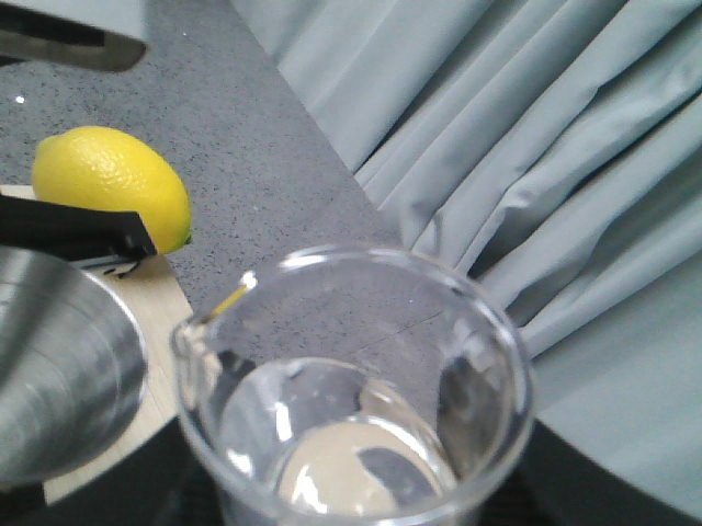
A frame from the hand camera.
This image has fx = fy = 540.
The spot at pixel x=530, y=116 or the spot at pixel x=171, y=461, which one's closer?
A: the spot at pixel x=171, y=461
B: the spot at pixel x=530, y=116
A
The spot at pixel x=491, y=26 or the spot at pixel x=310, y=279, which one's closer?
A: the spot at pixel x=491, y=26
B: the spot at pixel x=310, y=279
B
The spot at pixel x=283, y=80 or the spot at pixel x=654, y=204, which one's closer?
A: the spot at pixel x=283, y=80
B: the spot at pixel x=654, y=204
B
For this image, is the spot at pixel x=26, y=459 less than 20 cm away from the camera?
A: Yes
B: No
A
